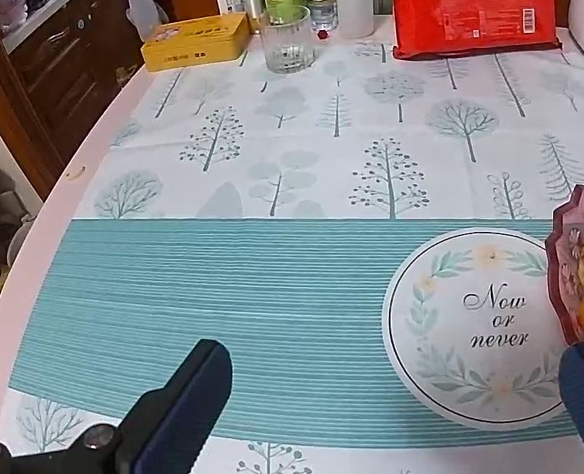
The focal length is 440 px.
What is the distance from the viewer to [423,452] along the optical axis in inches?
11.74

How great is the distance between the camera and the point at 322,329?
15.01 inches

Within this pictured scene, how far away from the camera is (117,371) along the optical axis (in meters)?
0.390

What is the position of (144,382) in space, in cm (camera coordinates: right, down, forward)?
(-14.2, 13.2, 37.8)

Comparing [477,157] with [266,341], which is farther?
[477,157]

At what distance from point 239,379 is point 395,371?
0.133 m

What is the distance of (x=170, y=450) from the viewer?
0.276 ft

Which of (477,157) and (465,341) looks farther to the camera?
(477,157)

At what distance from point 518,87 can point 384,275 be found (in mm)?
382

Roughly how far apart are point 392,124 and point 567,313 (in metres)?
0.341

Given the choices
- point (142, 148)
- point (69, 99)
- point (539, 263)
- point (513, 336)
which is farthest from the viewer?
point (69, 99)

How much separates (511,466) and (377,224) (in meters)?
0.266

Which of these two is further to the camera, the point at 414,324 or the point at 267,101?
the point at 267,101

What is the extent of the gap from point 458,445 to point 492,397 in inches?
2.00

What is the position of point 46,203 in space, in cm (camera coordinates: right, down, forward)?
(-35.9, -4.4, 56.4)

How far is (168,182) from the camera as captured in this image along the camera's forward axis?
0.538 metres

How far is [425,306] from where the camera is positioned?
376mm

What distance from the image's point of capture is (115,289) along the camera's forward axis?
0.449 meters

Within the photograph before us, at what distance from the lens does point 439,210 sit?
0.439 metres

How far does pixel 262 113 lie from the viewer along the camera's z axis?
59.3cm

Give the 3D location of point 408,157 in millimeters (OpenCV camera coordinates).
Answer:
(133, -93, 494)

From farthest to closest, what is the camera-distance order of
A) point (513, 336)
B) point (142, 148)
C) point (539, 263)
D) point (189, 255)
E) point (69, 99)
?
1. point (69, 99)
2. point (142, 148)
3. point (189, 255)
4. point (539, 263)
5. point (513, 336)

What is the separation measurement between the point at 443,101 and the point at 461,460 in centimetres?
45.3
